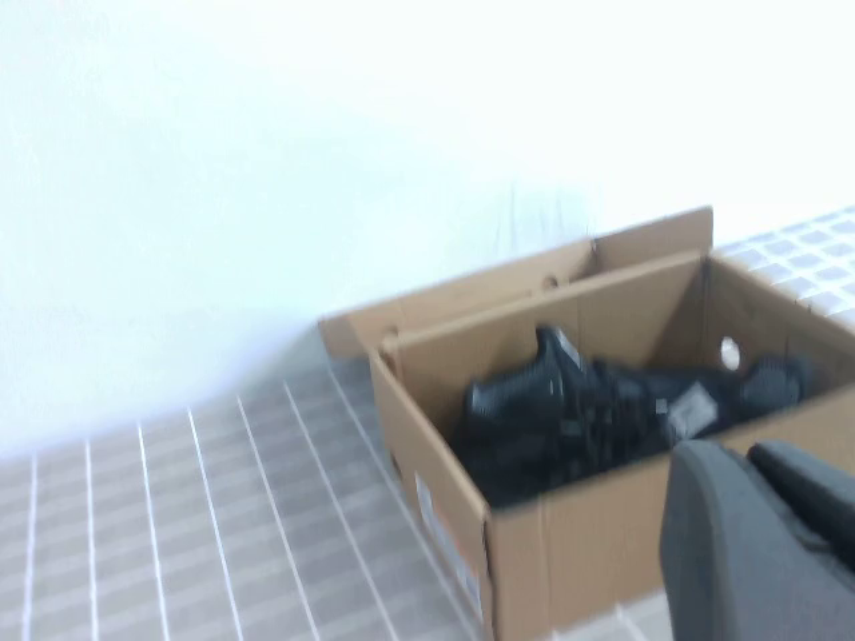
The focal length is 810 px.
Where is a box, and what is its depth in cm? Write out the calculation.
Location: (352, 333)
Edges: (325, 342), (712, 223)
Size in pixels = sqrt((712 - 325)^2 + (342 - 223)^2) = 405 px
Actual size ≈ 39.1 cm
Distance = focal length * actual size / size in pixels = 810 * 39.1 / 405 = 78.2 cm
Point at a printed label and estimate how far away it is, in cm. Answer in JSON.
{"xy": [432, 514], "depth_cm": 58.3}
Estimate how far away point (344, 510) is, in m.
0.660
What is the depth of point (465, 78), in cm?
76.5
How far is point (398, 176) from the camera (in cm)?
79.2
